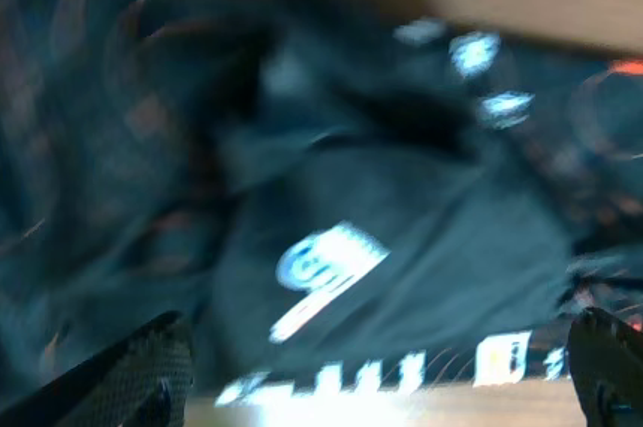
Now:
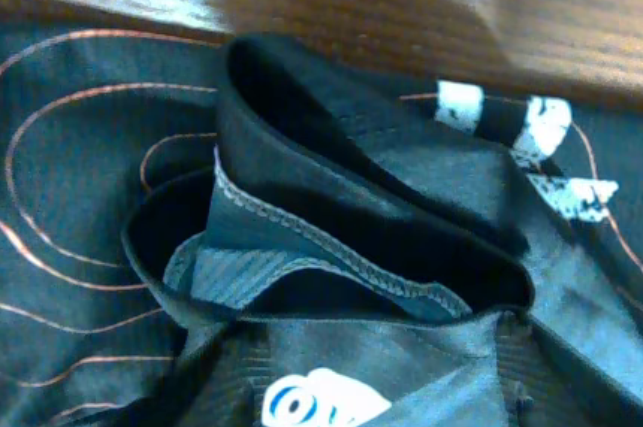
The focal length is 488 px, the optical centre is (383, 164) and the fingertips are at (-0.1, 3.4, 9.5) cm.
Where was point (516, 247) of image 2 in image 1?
[470, 120]
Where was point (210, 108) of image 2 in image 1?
[259, 34]
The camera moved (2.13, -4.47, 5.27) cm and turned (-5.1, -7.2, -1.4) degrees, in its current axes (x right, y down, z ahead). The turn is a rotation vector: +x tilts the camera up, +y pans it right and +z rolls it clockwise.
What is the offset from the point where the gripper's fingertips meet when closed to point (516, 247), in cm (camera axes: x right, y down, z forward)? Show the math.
Match in image 1: (470, 120)
Lens distortion: small
With the camera's turn undone = (470, 120) rotated by (5.1, 7.2, 1.4) degrees = (538, 77)
Disparity in y = 77 - 247 = -170 px
Pixels from centre = 77 - 164 = -87 px
Depth = (focal length × move down - pixels from centre × move ahead) / disparity = (488 × (-4.47) - (-87) × 5.27) / (-170) = (-2181.36 - (-458.49)) / (-170) = -1722.87 / (-170) = 10.1 cm
Right of the camera = (x - centre x) × depth / focal length = (516 - 383) × 10.1 / 488 = 2.8 cm
Down from the camera = (y - centre y) × depth / focal length = (247 - 164) × 10.1 / 488 = 1.7 cm
Offset = (right, down, depth) - fingertips = (2.8, 1.7, 10.1) - (-0.1, 3.4, 9.5) = (2.9, -1.7, 0.6) cm
Is that point where the fingertips would close? maybe
